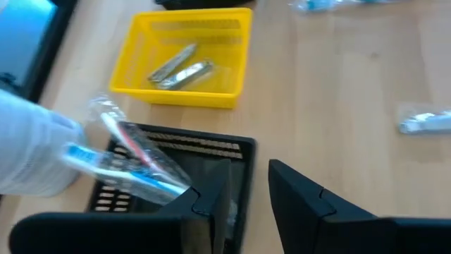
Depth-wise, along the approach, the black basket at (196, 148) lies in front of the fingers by 133 millimeters.
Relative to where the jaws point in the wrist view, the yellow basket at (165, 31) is 75 millimeters up.
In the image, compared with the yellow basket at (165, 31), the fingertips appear lower.
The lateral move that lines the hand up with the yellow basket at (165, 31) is 94 millimeters to the left.
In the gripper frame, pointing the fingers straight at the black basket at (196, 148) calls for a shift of 45 millimeters to the left and 51 millimeters down.
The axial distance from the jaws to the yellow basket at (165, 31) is 232 millimeters.
